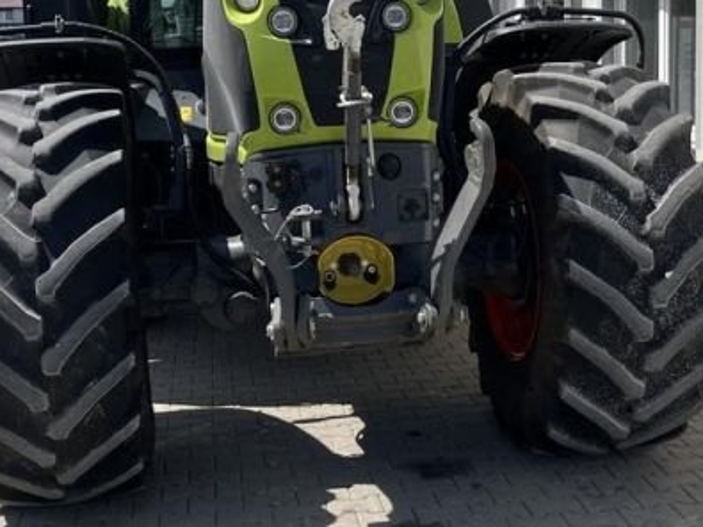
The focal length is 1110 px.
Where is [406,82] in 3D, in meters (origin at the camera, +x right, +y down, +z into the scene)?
(0.18, -0.58, 3.53)

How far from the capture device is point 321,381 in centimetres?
520

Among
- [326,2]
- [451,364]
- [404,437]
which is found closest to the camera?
[326,2]

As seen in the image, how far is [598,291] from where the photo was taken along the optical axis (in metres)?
3.58

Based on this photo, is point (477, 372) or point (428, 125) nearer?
point (428, 125)

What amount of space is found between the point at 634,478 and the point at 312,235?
1532mm

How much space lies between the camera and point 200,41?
4.64m

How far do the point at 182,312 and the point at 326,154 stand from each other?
92 centimetres

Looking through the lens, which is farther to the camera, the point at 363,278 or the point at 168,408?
the point at 168,408

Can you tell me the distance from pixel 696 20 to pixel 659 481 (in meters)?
4.43

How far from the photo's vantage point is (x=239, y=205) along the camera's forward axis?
332 centimetres

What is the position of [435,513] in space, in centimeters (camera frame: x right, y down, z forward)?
(28, 83, 380)

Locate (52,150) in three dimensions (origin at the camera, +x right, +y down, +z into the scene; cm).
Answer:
(-94, -36, 345)

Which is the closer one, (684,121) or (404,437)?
(684,121)

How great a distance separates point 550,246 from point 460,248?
431 millimetres

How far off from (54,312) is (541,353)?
1.64 meters

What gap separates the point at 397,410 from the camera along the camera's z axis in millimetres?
4794

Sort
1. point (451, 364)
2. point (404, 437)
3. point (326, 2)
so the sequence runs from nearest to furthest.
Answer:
point (326, 2) → point (404, 437) → point (451, 364)

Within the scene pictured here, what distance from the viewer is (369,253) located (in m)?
3.45

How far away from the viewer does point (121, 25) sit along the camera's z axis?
16.2 ft

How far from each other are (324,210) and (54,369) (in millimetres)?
943

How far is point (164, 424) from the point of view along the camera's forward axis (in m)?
4.71

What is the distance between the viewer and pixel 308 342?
340 cm
